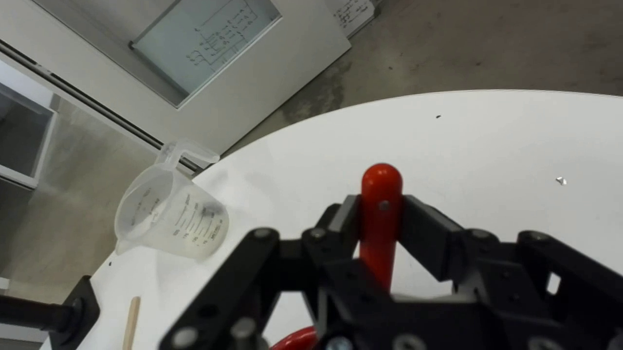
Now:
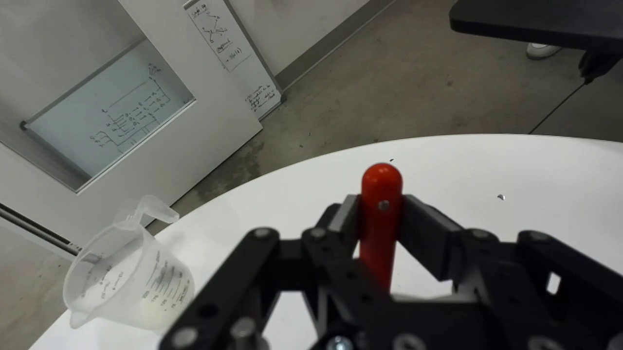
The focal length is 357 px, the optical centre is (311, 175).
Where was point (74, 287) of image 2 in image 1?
[125, 215]
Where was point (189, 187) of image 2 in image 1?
[275, 107]
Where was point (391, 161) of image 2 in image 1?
[439, 116]
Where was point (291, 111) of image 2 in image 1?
[384, 26]
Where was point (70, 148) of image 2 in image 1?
[171, 67]
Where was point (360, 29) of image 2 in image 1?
out of view
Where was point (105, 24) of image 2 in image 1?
out of view
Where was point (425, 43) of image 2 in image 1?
out of view
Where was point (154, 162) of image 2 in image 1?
[243, 82]
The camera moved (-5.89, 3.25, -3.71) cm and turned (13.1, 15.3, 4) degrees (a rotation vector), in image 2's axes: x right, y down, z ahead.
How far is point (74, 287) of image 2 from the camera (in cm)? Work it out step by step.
Same point in image 1: (125, 215)
Lens distortion: small
With the camera's turn undone = (125, 215) rotated by (-13.1, -15.3, -4) degrees = (-32, 342)
Shift in x = -32 - 74 = -106 px
Pixels from centre = -32 - 311 = -343 px
Depth = (focal length × move right - pixels from centre × move ahead) / shift = (357 × (-5.89) - (-343) × (-3.71)) / (-106) = (-2102.73 - 1272.53) / (-106) = -3375.26 / (-106) = 31.8 cm
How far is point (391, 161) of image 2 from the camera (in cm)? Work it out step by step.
Same point in image 1: (439, 116)
Lens distortion: small
With the camera's turn undone = (439, 116) rotated by (-13.1, -15.3, -4) degrees = (336, 195)
Shift in x = 336 - 391 = -55 px
Pixels from centre = 336 - 311 = 25 px
Depth = (focal length × move right - pixels from centre × move ahead) / shift = (357 × (-5.89) - 25 × (-3.71)) / (-55) = (-2102.73 - (-92.75)) / (-55) = -2009.98 / (-55) = 36.5 cm
